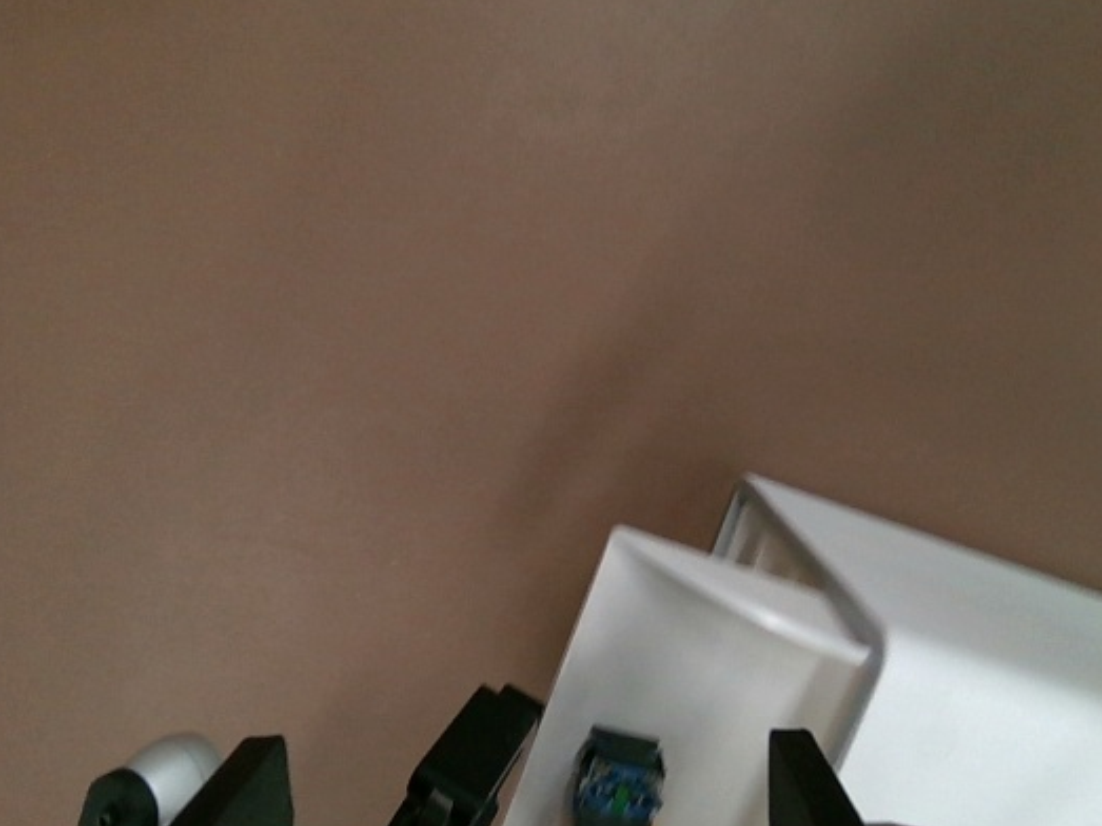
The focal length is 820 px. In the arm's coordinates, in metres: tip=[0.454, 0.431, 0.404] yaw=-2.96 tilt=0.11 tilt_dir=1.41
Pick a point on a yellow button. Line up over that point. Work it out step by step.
Yellow button: pixel (612, 814)
Where the gripper would land: (585, 404)
Offset right in the picture ~ 0.017 m
Offset up in the picture ~ -0.142 m
Picture right, in the arm's axes = (cos(yaw), sin(yaw)) = (cos(-2.96), sin(-2.96)) = (-0.984, -0.181)
Picture up, in the arm's axes = (-sin(yaw), cos(yaw)) = (0.181, -0.984)
Move = offset right * picture right + offset up * picture up = 0.017 * (-0.984, -0.181) + (-0.142) * (0.181, -0.984) = (-0.042, 0.137) m
Goal = tip + move = (0.454, 0.431) + (-0.042, 0.137) = (0.412, 0.568) m
Length of the move = sqrt((-0.042)**2 + 0.137**2) = 0.143 m
Lined up before the move (within 0.02 m)? 0.143 >= 0.02, so no
